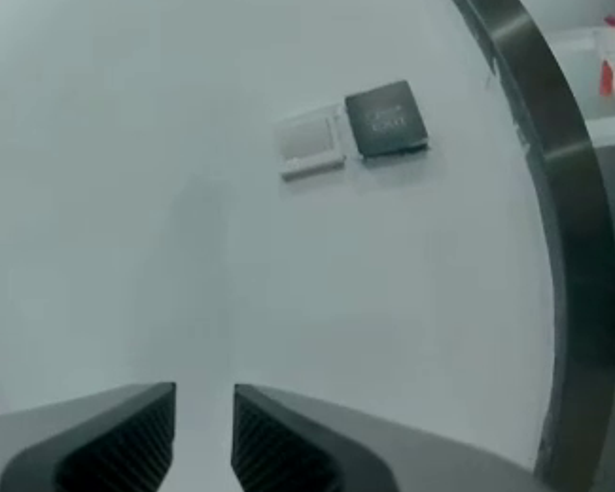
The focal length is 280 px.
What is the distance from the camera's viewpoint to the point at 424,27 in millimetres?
338

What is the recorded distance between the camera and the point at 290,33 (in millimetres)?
380

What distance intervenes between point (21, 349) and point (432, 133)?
1091 millimetres

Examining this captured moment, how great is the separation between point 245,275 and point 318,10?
0.410 metres

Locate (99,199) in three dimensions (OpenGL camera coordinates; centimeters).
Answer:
(-40.4, 9.6, -45.9)

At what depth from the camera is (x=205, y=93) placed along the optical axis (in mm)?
410

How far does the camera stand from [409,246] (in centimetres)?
34.6

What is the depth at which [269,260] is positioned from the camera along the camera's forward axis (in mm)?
383

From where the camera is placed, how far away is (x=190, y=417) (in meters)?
0.403

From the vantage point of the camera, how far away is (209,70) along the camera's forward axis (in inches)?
16.09

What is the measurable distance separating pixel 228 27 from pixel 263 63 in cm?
11.4

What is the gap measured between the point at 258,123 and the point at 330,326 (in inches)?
11.53

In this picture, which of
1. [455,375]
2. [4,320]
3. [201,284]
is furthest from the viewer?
[4,320]

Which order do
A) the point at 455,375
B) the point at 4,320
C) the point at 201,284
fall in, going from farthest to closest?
the point at 4,320 > the point at 201,284 > the point at 455,375

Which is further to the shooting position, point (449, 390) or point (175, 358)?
point (175, 358)

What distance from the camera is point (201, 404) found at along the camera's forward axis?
1.310 feet

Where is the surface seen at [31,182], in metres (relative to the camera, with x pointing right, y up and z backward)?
(-0.735, 0.183, -0.528)

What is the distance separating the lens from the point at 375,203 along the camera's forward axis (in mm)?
356

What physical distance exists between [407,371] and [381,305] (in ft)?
0.284

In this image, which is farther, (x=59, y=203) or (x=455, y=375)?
(x=59, y=203)

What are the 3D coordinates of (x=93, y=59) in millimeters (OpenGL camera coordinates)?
(-478, 466, -480)

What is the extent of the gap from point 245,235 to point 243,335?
143 millimetres

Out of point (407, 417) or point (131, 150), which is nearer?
point (407, 417)
